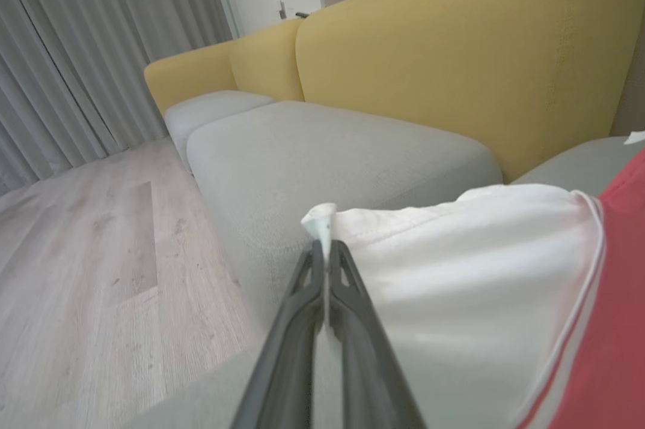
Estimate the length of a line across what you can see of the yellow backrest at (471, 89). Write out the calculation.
Actual span ≈ 109.7 cm
Edges: (302, 89), (621, 89)
Span in the image = 621 - 302 = 319 px
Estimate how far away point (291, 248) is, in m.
0.454
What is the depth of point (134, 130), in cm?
285.5
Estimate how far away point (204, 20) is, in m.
2.771
